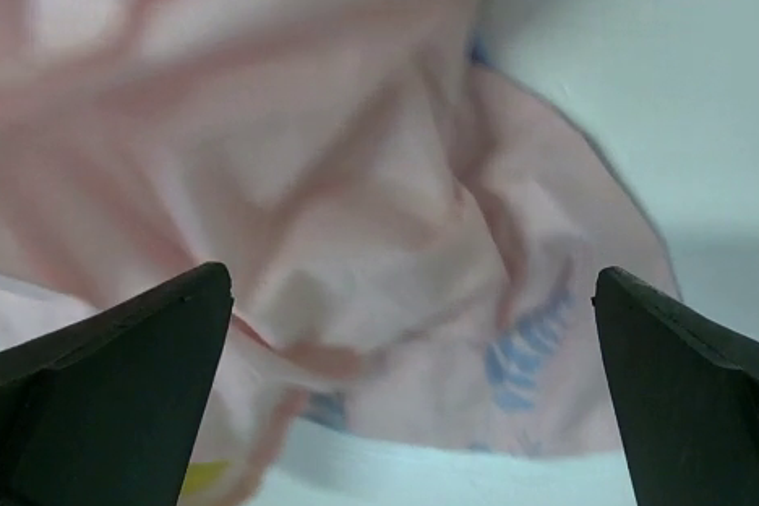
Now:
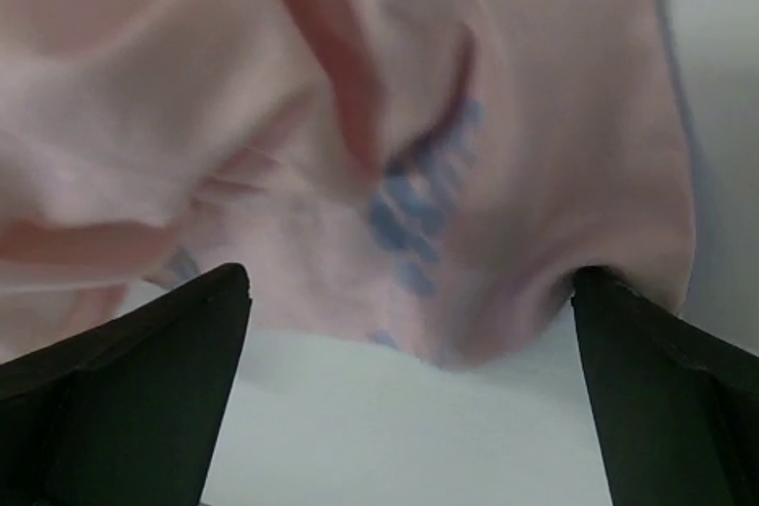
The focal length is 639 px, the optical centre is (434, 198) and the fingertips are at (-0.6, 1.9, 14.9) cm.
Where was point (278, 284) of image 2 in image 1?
[410, 403]
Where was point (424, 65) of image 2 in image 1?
[554, 276]
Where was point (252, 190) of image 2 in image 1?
[420, 337]
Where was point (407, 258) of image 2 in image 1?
[504, 388]
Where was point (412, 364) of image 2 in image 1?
[497, 465]
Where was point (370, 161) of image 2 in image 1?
[502, 323]
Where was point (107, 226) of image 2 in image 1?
[337, 350]
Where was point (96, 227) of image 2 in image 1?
[332, 350]
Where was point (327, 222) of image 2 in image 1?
[459, 361]
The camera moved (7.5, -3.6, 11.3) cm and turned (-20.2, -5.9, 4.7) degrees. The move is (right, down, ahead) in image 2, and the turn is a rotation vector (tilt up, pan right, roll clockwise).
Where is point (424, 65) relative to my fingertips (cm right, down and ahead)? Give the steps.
Match in image 1: (554, 276)
Lens distortion: small
With the camera's turn undone = (554, 276) rotated by (20.2, 5.9, -4.7) degrees = (625, 33)
Parallax in x = 625 - 424 = 201 px
Pixels from centre = 625 - 434 = 191 px
Depth = (focal length * move right - pixels from centre * move ahead) / parallax = (639 * 7.5 - 191 * 11.3) / 201 = (4792.5 - 2158.3) / 201 = 2634.2 / 201 = 13.1 cm
Right of the camera = (x - centre x) * depth / focal length = (424 - 434) * 13.1 / 639 = -0.2 cm
Down from the camera = (y - centre y) * depth / focal length = (65 - 198) * 13.1 / 639 = -2.7 cm
Offset = (right, down, depth) - fingertips = (-0.2, -2.7, 13.1) - (-0.6, 1.9, 14.9) = (0.4, -4.6, -1.8) cm
Is that point where the fingertips would close? no
